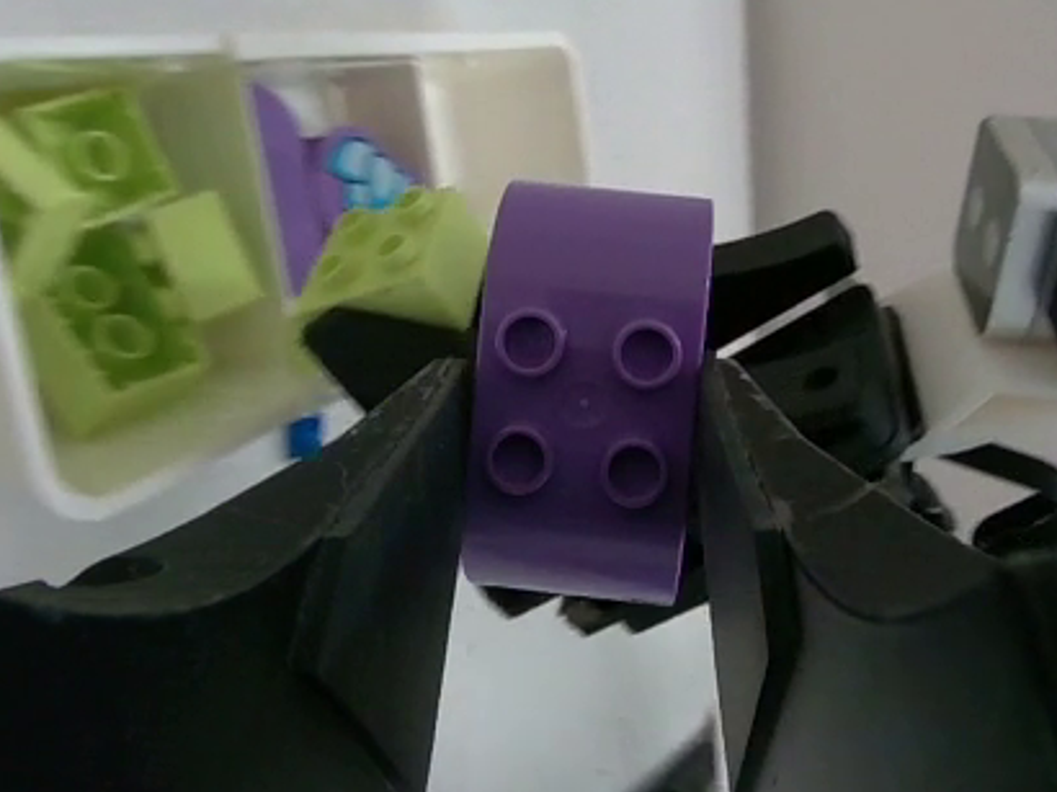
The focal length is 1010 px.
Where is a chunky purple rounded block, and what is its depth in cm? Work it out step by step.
Position in the image: (599, 274)
Edges: (567, 595), (606, 192)
Apparent span = √((606 − 567)² + (595 − 192)²) = 405 px
Physical span ≈ 5.9 cm
Distance = focal length × physical span / apparent span = 1010 × 5.9 / 405 = 14.7 cm
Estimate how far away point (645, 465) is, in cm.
13.9
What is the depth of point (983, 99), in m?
0.855
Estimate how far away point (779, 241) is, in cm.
25.6
